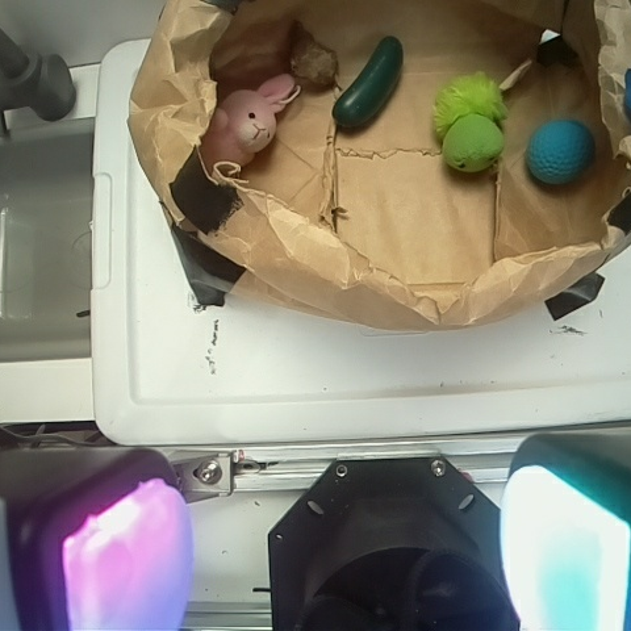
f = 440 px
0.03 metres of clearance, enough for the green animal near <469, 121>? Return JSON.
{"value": false}
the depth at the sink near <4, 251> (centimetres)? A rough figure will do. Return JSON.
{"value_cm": 37}
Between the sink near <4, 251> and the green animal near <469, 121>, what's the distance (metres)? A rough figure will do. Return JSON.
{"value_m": 0.40}
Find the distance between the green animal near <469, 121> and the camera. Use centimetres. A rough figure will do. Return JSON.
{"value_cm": 26}
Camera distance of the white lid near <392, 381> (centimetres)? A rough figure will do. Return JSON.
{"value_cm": 30}
